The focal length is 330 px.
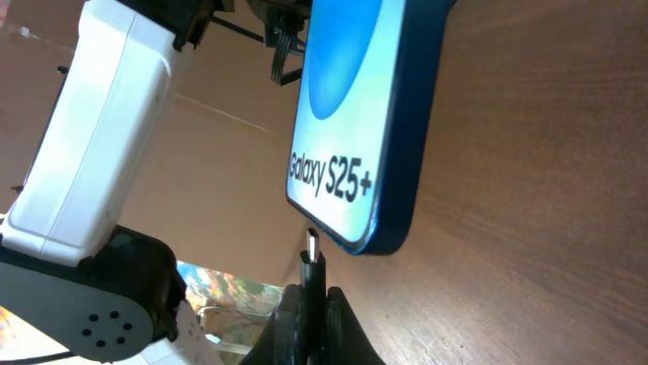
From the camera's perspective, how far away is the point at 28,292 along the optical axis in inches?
8.50

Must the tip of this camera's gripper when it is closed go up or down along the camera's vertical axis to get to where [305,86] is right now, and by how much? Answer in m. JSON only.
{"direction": "up", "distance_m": 0.067}

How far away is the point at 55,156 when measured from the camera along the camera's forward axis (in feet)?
0.686

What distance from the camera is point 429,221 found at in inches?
17.24

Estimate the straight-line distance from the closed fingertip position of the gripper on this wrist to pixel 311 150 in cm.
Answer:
4.4

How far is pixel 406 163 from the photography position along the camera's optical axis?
0.179 ft

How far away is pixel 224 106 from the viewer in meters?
0.811

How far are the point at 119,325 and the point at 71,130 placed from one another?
144mm

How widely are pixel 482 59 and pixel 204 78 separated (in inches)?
24.10

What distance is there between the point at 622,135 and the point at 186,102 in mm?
791

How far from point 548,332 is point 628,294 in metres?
0.064

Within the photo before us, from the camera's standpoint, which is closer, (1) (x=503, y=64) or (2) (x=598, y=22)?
(2) (x=598, y=22)

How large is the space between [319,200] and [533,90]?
14.63 inches

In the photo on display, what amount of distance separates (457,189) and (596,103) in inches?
6.46

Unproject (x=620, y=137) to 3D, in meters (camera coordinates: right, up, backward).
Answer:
(0.240, 0.035, -0.261)

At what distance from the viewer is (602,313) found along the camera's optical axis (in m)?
0.234

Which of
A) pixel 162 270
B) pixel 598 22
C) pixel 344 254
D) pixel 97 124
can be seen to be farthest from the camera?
pixel 344 254

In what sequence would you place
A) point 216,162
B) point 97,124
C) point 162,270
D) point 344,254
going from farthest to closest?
1. point 216,162
2. point 344,254
3. point 162,270
4. point 97,124

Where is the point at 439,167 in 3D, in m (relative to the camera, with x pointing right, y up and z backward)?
(0.165, 0.019, -0.456)

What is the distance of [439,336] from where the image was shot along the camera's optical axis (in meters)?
0.359

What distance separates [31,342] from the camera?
0.758ft

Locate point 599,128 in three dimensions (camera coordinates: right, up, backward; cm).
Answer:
(23.8, 4.5, -27.8)

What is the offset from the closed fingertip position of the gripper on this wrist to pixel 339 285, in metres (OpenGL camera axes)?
(0.034, -0.158, -0.515)

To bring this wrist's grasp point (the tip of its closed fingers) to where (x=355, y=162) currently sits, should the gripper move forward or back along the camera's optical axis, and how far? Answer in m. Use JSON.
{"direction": "back", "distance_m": 0.031}

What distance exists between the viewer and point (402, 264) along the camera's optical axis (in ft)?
1.510

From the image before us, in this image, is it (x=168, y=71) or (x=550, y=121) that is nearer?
(x=168, y=71)
